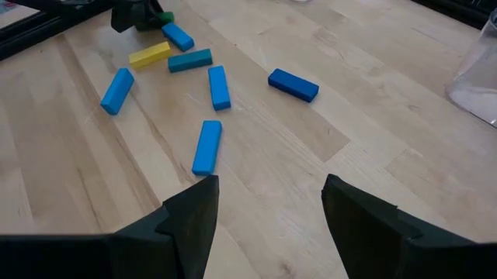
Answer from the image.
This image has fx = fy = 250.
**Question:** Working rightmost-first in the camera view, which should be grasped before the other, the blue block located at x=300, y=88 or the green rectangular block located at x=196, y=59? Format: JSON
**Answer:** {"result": "the blue block"}

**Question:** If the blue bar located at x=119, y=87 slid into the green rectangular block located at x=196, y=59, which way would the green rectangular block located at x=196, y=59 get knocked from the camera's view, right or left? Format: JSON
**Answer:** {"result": "right"}

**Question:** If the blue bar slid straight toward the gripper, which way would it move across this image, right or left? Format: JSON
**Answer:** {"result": "right"}

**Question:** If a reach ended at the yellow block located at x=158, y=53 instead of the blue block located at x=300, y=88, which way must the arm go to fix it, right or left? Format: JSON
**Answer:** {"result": "right"}

